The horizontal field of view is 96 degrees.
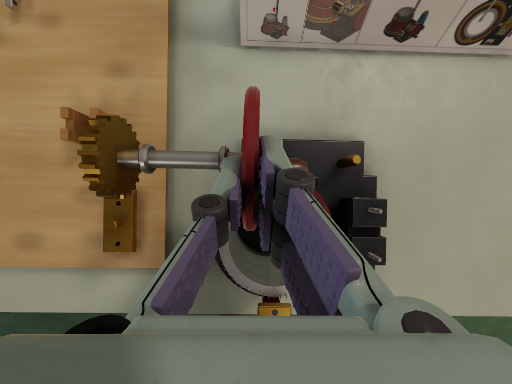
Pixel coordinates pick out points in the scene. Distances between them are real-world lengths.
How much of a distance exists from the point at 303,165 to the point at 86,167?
5.61 inches

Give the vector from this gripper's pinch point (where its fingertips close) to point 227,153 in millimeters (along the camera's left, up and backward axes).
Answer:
(16, 20, -21)

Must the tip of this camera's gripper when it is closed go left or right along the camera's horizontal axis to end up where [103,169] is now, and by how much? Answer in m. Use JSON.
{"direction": "left", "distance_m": 0.087}

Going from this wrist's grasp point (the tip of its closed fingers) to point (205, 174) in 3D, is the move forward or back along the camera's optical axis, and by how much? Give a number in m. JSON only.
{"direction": "forward", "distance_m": 0.222}

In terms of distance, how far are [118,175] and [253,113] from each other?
0.101 m

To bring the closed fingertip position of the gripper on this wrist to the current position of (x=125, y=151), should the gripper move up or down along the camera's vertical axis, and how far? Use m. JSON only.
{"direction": "up", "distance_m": 0.021}

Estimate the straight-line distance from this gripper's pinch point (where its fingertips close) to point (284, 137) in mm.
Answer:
242

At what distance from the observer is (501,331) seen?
1146mm

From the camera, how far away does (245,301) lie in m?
0.355

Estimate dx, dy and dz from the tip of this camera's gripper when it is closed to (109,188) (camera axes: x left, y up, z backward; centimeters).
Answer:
(8.7, -0.3, -1.2)

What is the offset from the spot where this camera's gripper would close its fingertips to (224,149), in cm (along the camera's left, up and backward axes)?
(1.7, 2.2, -1.8)

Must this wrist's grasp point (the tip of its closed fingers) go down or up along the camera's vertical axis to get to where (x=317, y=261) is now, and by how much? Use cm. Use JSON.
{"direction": "down", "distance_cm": 2.5}

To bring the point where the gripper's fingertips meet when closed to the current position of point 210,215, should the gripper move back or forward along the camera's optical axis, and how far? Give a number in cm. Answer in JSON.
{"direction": "back", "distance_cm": 4.1}

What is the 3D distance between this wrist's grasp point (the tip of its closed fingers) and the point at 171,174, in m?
0.254

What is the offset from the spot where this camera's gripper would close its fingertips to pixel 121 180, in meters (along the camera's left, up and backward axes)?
(0.087, 0.003, -0.025)

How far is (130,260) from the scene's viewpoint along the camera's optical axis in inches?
13.32

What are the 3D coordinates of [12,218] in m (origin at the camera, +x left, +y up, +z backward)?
(0.351, -0.038, -0.334)

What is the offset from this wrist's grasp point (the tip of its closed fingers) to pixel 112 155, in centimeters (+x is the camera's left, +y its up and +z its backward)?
(8.7, 1.8, -1.5)

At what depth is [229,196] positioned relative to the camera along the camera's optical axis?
10.8cm
